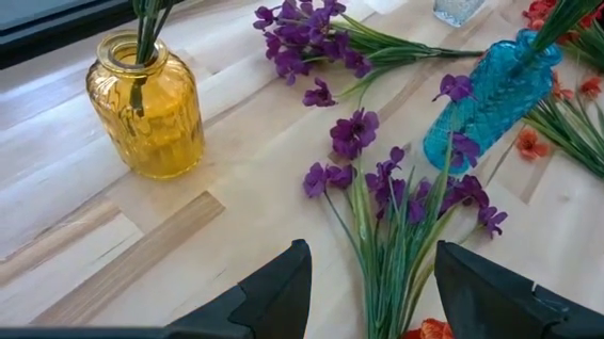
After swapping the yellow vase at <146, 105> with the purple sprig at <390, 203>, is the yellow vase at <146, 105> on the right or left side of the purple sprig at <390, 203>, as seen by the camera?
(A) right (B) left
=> (A)
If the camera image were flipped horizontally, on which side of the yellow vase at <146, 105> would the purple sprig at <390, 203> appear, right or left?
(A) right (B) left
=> (B)
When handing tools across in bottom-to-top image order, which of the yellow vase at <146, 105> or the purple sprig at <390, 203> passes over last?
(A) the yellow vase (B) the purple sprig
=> (A)
